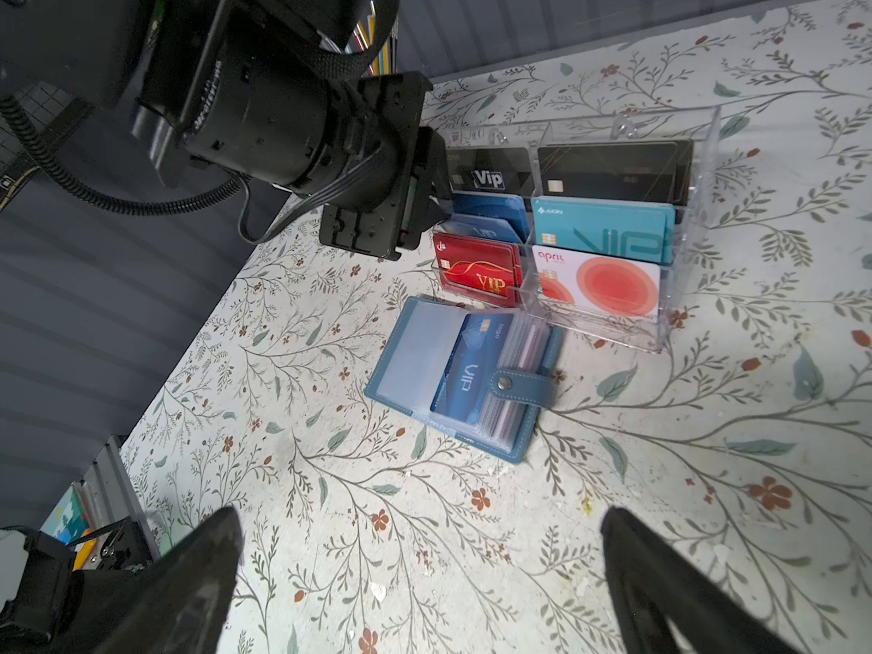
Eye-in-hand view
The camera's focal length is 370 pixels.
Straight-line range from the fingertips to the red card seen at (477, 262): 24.7 cm.
Horizontally, the blue credit card seen at (462, 391) is offset from the gripper to the right.
